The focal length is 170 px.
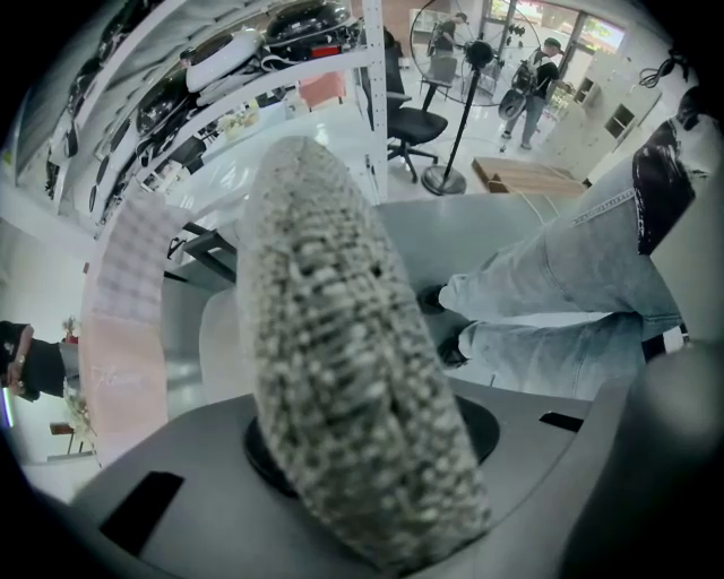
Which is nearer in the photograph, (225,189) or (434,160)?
(225,189)

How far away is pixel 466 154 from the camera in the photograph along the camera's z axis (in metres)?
1.433

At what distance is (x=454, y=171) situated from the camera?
132.0 cm

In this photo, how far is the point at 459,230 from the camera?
87.5 cm

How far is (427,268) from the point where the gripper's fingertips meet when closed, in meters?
0.800

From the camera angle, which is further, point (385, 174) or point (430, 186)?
point (430, 186)

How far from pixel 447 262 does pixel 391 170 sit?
1.135m

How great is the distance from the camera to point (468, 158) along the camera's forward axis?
1414mm

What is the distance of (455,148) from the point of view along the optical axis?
0.986 m

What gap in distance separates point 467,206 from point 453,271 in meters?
0.470

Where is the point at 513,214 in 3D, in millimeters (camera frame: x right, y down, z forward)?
(952, -487, 865)

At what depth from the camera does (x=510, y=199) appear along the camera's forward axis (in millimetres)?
892

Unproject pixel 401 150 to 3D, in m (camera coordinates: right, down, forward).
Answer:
(0.304, -1.225, 1.266)

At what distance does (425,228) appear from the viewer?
89.2cm

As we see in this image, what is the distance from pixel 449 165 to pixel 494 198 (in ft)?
1.679

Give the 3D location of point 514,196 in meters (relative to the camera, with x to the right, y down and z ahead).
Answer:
(1.033, -0.651, 0.894)

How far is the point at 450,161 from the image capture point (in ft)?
3.629

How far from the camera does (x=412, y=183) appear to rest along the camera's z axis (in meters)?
1.348

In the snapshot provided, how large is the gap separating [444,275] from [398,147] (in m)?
1.280

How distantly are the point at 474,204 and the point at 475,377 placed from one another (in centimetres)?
97.7

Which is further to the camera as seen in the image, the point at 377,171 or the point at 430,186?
the point at 430,186

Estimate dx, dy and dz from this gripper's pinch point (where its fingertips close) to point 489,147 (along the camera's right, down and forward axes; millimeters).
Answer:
(1498, -1795, 1366)

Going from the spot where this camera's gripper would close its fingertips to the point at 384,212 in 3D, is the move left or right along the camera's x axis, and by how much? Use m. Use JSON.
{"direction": "right", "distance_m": 0.092}

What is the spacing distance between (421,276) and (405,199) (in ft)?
2.741
